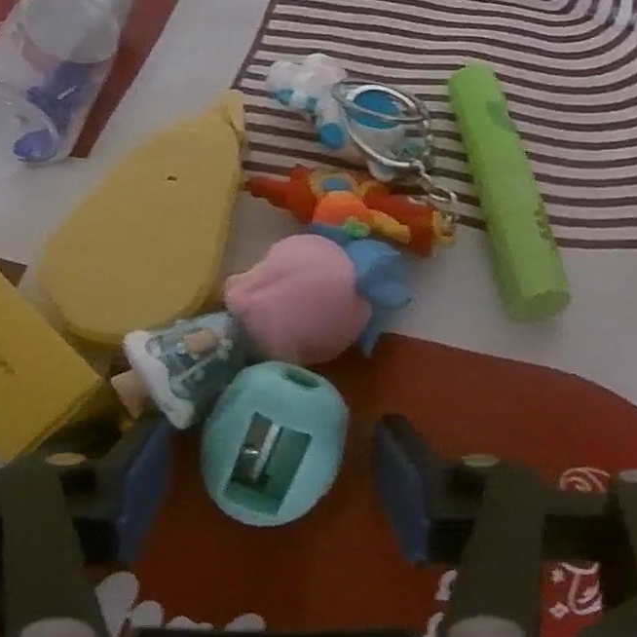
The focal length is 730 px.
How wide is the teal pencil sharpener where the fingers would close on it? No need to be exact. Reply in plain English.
The width across the teal pencil sharpener works out to 29 millimetres.

